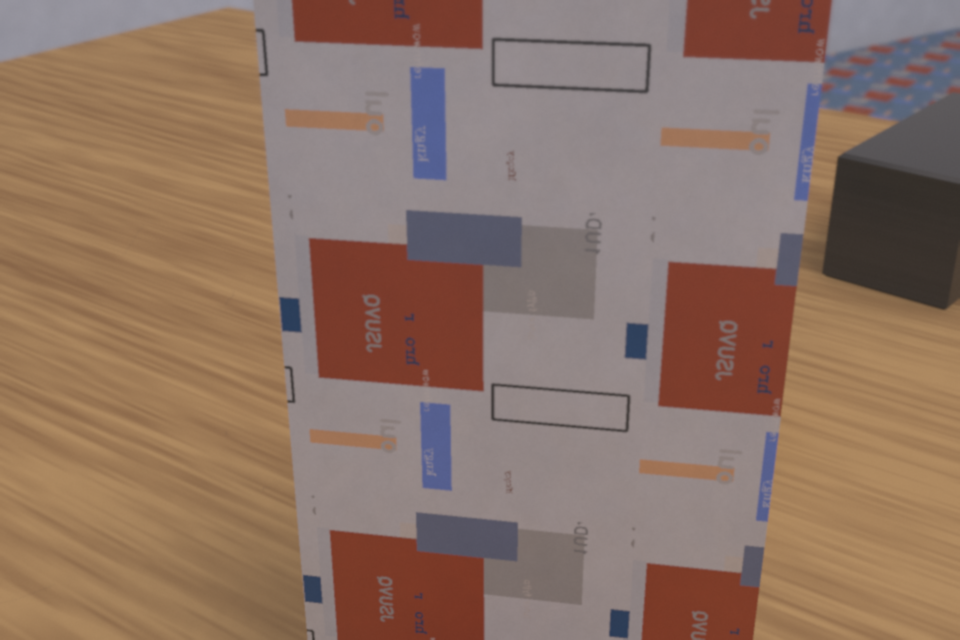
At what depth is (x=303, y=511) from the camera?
0.225 m

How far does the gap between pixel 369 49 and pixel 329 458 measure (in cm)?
7.5

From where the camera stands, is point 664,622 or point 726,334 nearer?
point 726,334

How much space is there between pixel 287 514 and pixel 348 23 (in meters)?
0.189

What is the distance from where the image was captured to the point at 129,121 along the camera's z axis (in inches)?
26.49

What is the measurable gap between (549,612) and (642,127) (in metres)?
0.095

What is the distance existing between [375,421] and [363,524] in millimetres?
23

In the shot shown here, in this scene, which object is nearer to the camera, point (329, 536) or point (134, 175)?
point (329, 536)

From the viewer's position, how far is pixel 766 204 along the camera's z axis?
184 mm

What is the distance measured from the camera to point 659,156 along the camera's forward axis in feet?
0.602

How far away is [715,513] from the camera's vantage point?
8.26 inches

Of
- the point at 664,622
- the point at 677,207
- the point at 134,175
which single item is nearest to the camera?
the point at 677,207

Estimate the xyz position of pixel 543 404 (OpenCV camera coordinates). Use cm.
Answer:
(1.1, 1.4, 20.6)

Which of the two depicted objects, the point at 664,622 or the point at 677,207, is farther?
the point at 664,622

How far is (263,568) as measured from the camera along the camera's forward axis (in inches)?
12.53

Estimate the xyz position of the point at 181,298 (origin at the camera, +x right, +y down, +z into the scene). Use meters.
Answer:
(-0.115, -0.008, 0.467)

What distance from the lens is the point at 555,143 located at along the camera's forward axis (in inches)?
7.30

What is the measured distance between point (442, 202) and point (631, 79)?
36 millimetres

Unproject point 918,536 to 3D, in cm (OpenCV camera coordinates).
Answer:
(11.9, 5.9, 33.0)

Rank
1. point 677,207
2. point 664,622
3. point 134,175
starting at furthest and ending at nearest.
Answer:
1. point 134,175
2. point 664,622
3. point 677,207

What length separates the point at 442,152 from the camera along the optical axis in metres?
0.189

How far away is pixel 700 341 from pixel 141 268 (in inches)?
13.56

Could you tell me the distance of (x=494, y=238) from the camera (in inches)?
7.64
